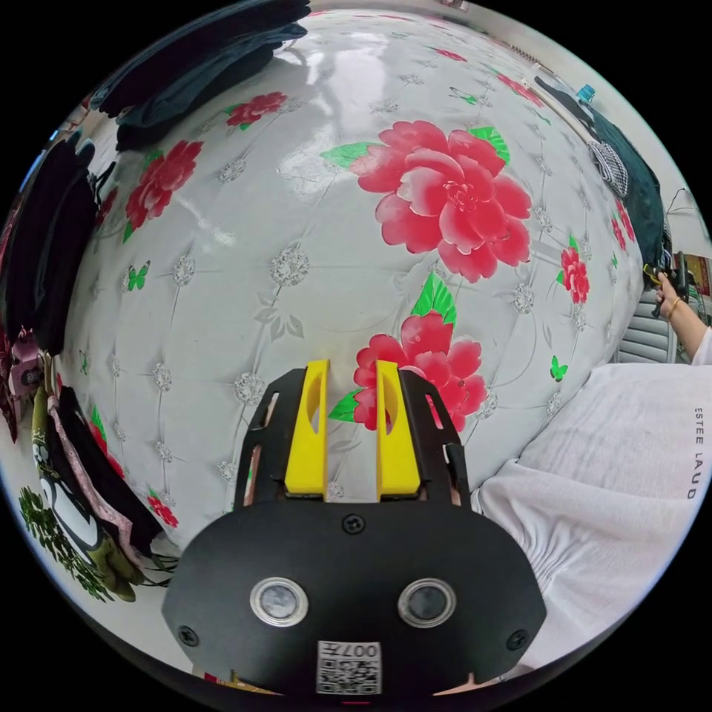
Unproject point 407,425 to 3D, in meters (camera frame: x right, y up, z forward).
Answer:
(0.021, -0.026, 0.082)

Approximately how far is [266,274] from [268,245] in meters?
0.024

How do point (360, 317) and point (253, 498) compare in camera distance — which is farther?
point (360, 317)

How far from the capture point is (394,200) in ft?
0.463

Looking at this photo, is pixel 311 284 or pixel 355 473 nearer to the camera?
pixel 311 284

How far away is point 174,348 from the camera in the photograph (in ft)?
0.516

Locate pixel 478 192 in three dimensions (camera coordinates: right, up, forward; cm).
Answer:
(11.5, 16.0, 13.8)

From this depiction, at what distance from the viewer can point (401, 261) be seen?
0.496 ft

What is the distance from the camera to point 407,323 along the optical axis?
16.1cm

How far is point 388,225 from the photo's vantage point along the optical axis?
145 millimetres

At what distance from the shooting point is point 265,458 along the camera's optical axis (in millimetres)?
67

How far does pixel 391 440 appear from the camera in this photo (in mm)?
76

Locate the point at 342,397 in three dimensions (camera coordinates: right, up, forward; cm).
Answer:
(-1.3, -3.0, 17.1)

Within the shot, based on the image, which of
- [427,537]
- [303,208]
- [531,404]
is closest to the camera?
[427,537]

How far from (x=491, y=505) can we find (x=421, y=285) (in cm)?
25.2

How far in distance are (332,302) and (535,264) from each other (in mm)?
207

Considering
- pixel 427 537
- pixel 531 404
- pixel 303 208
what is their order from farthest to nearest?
pixel 531 404, pixel 303 208, pixel 427 537

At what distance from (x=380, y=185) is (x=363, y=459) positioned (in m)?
0.243

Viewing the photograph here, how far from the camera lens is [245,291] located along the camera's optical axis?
152 millimetres

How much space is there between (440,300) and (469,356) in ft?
0.183

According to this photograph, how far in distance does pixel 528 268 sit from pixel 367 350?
18.2cm

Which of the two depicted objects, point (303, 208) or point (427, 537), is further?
point (303, 208)

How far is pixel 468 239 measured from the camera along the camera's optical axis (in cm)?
14.8
